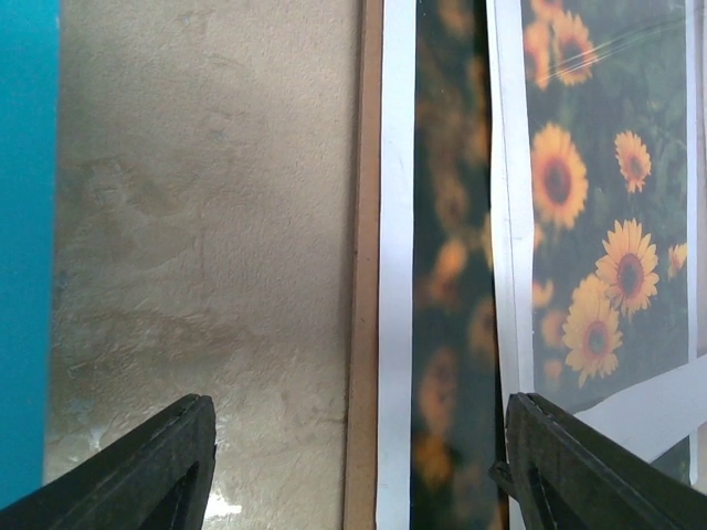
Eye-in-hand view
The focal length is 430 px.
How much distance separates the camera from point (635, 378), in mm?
About 267 mm from the camera.
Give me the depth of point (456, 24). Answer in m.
Its depth is about 0.187 m.
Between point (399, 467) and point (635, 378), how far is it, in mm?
189 mm
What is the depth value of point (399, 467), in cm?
It's about 16.4 cm away.
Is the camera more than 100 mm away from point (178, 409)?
No.
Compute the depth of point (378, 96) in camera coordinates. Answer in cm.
Looks like 16.6 cm.
